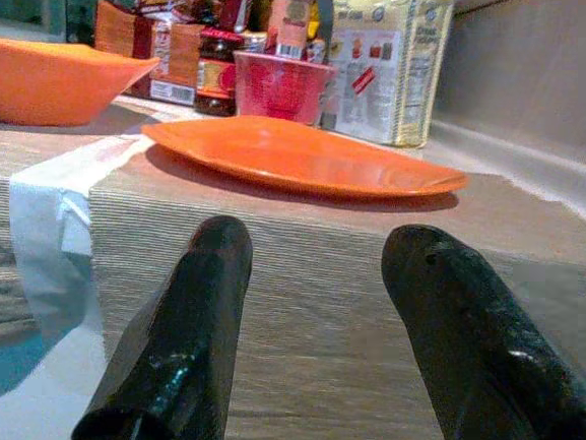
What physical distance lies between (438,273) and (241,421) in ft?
0.715

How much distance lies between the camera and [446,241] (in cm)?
8.6

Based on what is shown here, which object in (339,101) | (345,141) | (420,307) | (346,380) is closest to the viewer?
(420,307)

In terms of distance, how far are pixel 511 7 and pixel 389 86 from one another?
0.558ft

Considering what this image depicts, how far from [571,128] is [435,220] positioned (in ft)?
0.774

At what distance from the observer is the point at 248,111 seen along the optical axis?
48.3cm

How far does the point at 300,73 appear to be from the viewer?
452mm

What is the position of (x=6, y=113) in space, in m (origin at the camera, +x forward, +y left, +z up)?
(0.285, 0.204, 0.076)

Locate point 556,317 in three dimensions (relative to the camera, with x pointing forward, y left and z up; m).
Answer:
(0.217, -0.137, -0.051)

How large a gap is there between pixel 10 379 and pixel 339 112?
47.5 centimetres

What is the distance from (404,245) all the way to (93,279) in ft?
0.584

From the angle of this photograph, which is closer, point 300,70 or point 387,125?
point 300,70

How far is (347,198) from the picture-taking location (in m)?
0.234

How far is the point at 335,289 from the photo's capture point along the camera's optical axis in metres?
0.210

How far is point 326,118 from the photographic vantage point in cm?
59.7

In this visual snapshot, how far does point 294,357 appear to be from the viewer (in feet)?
0.754

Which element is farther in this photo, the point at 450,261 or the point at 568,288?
the point at 568,288

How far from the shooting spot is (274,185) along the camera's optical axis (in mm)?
219

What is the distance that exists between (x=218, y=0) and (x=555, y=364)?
604 millimetres

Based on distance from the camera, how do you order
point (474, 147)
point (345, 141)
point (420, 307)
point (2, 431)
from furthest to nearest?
1. point (474, 147)
2. point (345, 141)
3. point (2, 431)
4. point (420, 307)

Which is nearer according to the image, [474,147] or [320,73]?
[320,73]

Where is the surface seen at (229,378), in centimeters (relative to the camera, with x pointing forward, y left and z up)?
(7.3, 1.1, -2.8)

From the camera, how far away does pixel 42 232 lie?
7.72 inches
